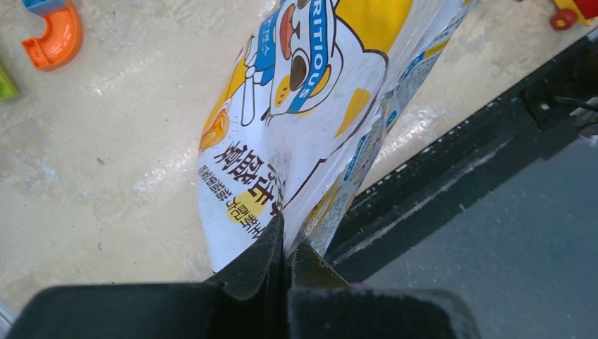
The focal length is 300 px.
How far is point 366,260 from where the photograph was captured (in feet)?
1.431

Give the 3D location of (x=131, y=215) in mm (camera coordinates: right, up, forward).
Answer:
(-224, -56, 391)

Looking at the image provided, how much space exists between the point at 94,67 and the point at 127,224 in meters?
0.198

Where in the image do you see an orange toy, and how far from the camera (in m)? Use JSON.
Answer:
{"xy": [52, 34], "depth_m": 0.341}

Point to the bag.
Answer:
[302,106]

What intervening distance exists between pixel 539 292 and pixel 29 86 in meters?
0.774

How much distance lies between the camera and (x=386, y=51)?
129mm

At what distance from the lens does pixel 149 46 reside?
36.6 centimetres

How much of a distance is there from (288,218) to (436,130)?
364 mm

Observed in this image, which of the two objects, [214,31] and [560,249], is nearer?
[214,31]

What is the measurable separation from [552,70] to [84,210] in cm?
67.0

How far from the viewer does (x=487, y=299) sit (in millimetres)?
471

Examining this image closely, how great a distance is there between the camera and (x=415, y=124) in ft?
1.393

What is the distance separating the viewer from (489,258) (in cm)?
46.2

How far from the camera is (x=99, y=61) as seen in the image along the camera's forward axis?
0.361 metres

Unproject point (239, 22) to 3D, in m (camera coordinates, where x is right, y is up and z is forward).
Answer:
(-0.080, 0.186, 0.375)

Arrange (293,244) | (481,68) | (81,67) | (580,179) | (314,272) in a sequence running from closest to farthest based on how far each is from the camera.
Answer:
(314,272) → (293,244) → (81,67) → (481,68) → (580,179)

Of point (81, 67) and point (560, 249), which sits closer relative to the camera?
point (81, 67)

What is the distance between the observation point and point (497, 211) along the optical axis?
1.484ft
